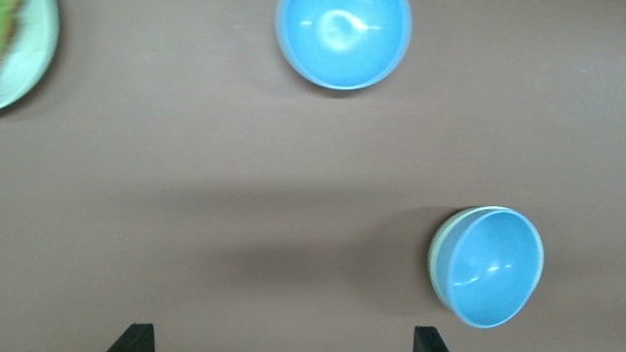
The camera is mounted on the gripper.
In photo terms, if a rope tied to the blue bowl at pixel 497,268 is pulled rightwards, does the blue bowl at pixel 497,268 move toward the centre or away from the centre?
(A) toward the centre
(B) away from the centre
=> B
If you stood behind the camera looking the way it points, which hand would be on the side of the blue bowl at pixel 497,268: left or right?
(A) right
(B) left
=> A
